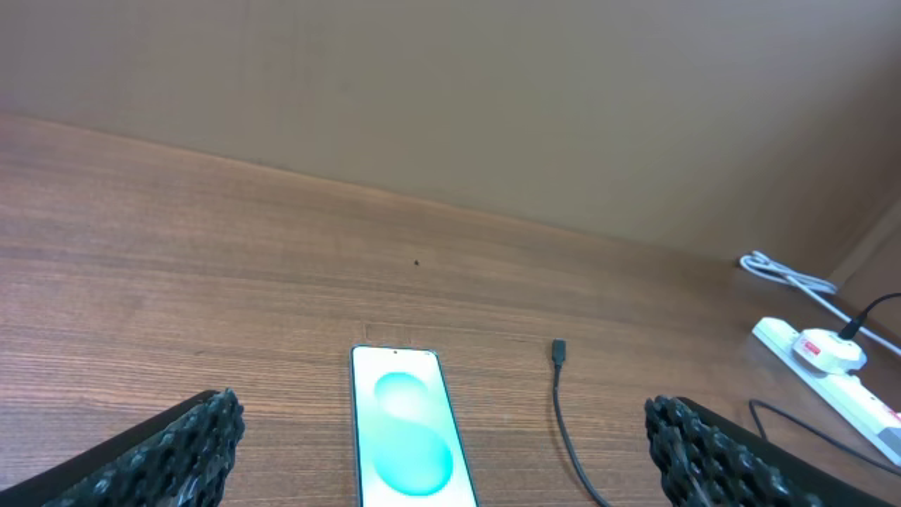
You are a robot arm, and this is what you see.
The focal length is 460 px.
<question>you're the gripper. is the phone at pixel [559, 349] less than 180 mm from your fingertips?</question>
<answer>no</answer>
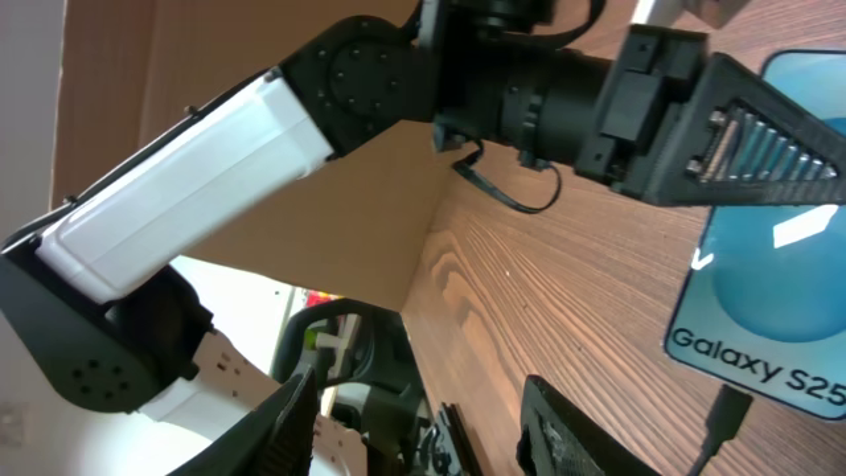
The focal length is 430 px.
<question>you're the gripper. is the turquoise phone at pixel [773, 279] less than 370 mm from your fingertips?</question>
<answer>yes</answer>
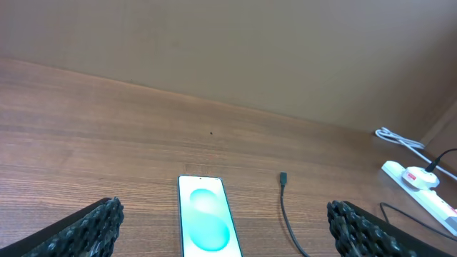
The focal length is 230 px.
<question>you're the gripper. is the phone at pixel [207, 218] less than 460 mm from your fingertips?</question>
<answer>yes</answer>
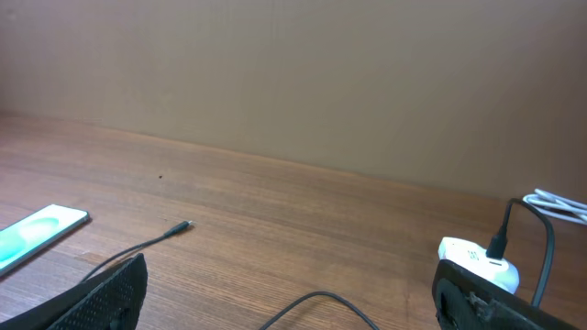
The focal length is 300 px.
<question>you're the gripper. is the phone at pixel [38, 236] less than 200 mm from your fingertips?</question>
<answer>no</answer>
